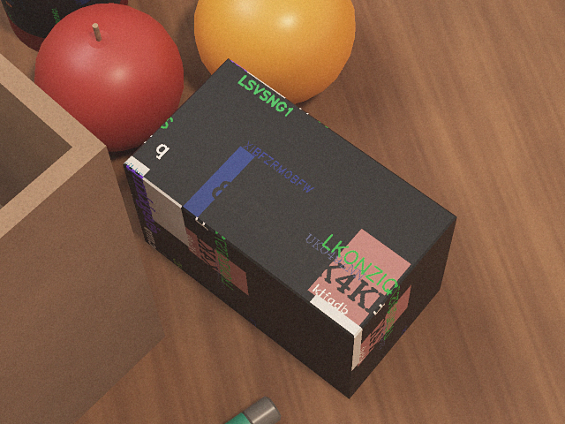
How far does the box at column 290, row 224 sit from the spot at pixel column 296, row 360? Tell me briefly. That's roughly 3.2 inches.
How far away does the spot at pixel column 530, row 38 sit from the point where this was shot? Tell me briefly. Depth: 23.7 inches.
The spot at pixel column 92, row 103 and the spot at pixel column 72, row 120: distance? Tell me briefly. Looks like 5.6 inches.
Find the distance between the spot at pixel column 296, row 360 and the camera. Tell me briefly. I'd say 20.9 inches.
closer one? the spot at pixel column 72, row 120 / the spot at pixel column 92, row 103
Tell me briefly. That's the spot at pixel column 72, row 120.
